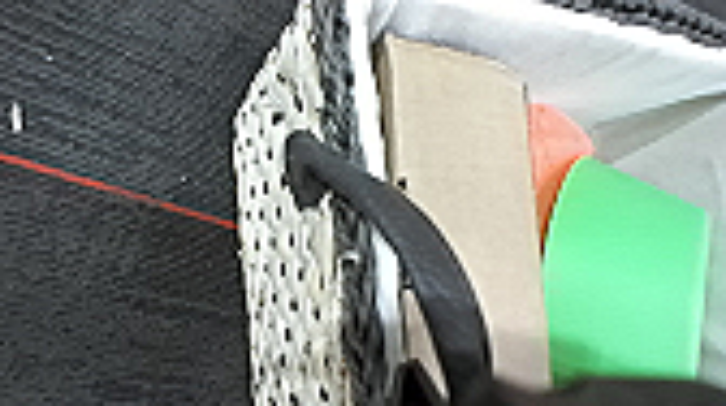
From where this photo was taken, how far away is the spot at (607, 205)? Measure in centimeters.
around 27 cm
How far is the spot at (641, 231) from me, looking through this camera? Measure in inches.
around 10 in
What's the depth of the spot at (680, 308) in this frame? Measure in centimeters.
around 24 cm
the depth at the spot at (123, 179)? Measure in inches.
around 10 in
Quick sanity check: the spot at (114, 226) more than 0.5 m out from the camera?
nope
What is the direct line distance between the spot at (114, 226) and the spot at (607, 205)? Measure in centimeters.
around 33 cm
